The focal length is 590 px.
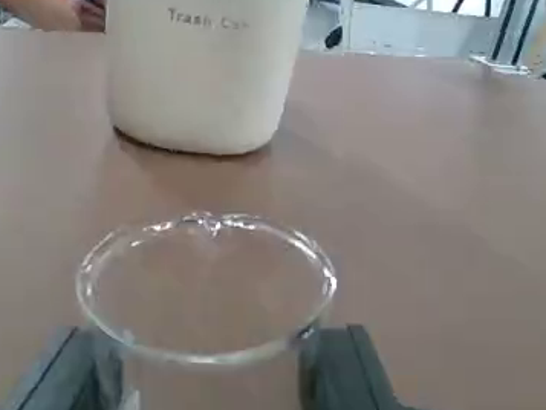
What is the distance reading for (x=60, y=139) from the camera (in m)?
0.38

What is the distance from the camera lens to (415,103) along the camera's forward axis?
0.60 meters

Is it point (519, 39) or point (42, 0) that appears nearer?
point (519, 39)

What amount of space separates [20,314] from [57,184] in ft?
0.36

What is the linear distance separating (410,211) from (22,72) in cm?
33.4

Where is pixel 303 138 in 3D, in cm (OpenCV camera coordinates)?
(2.3, -5.2, 45.5)

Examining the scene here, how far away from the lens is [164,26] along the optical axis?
0.34 m

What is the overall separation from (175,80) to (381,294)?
0.18 metres

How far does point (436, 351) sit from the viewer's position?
0.26 m

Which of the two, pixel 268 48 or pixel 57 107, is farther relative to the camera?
pixel 57 107

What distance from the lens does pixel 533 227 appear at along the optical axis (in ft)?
1.26

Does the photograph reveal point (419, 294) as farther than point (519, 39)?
No

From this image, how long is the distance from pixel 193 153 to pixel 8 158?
11.5 cm

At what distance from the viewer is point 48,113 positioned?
1.357 ft

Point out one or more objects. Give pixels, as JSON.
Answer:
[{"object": "measuring cup", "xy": [205, 340]}]

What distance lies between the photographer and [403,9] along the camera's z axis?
254.2 centimetres

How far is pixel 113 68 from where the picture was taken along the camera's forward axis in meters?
0.38

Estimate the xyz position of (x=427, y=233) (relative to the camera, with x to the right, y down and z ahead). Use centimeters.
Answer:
(9.0, 1.6, 35.3)
